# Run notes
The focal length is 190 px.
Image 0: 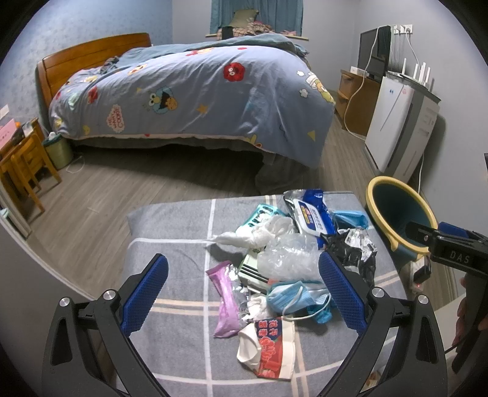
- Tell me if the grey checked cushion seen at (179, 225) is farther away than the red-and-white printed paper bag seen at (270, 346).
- yes
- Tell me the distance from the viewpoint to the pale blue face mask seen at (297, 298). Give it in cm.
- 21.2 centimetres
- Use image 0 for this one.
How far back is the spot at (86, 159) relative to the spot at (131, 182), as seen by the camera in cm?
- 17.3 centimetres
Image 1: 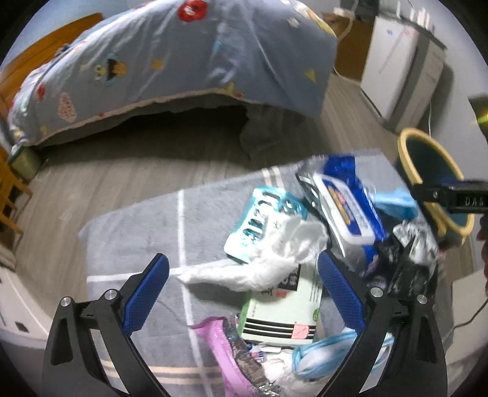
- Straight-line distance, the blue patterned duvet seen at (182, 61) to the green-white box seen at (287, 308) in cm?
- 53.2 centimetres
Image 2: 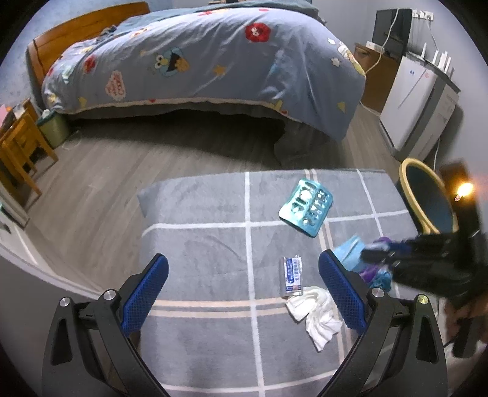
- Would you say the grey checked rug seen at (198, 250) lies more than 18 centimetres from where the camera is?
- yes
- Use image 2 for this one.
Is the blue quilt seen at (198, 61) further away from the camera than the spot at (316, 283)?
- yes
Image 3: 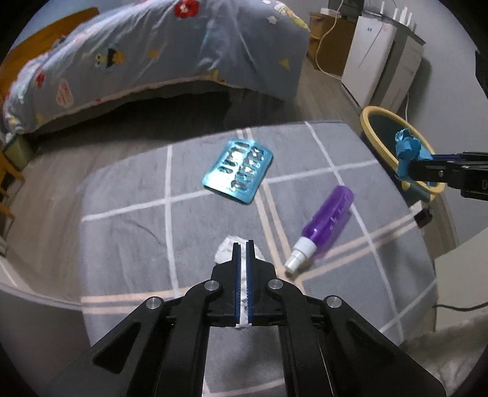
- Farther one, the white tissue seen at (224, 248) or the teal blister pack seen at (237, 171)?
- the teal blister pack
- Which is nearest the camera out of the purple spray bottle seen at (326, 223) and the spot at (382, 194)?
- the purple spray bottle seen at (326, 223)
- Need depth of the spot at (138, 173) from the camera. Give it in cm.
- 25.1 centimetres
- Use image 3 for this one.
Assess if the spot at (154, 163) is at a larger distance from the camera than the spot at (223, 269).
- yes
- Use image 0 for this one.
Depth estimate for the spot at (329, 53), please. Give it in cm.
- 198.2 centimetres
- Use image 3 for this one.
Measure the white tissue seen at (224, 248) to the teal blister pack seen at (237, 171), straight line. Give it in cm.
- 10.4 centimetres
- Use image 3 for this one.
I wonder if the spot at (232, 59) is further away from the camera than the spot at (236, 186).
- yes
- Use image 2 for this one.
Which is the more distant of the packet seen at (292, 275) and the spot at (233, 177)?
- the spot at (233, 177)
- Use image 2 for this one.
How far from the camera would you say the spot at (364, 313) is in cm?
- 5.7 centimetres
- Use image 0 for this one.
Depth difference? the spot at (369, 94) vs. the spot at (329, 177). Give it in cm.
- 18.1 centimetres
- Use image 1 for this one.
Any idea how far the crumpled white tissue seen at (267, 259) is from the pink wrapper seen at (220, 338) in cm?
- 8.4 centimetres
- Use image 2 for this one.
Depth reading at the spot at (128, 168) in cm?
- 65.6 centimetres
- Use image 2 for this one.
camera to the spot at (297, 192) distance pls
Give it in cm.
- 31.3 centimetres
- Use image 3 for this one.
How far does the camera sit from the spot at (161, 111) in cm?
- 70.7 centimetres
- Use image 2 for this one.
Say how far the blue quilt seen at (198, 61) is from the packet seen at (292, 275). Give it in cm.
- 64.6 centimetres
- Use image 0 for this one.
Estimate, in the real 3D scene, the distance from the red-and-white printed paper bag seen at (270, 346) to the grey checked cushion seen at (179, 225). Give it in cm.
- 26.9 centimetres
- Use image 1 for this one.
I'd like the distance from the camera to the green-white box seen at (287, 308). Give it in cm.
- 14.6 centimetres
